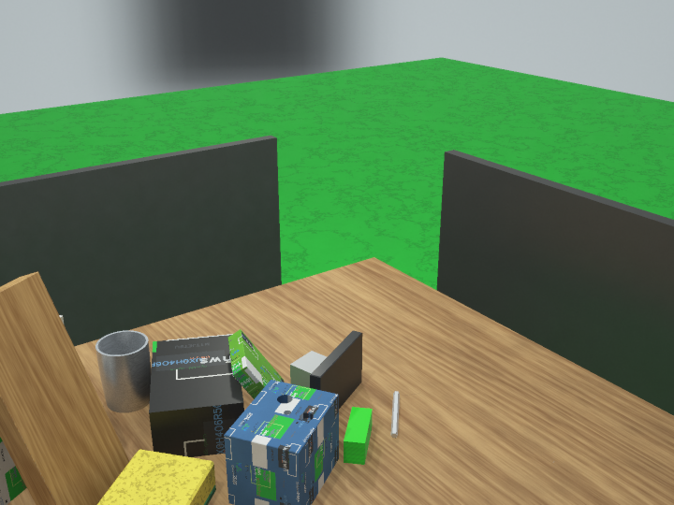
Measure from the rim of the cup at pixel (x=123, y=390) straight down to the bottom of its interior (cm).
6 centimetres
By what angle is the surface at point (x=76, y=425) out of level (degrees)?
68°
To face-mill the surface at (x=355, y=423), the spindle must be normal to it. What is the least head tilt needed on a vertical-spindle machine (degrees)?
0°
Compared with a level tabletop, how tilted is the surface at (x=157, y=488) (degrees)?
0°
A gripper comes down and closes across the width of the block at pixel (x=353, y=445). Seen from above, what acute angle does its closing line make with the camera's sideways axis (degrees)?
9°
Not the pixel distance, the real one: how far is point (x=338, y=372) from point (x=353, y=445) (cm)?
9 centimetres
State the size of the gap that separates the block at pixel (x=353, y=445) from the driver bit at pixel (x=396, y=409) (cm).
2 centimetres
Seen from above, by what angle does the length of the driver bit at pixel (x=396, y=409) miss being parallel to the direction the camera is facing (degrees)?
6°
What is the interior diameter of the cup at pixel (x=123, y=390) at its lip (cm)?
5 centimetres
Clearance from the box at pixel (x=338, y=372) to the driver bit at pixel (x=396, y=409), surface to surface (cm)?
4 centimetres
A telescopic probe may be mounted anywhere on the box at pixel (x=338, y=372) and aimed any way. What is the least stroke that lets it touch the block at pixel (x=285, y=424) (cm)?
3 centimetres
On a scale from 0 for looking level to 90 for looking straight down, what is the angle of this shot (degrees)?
23°
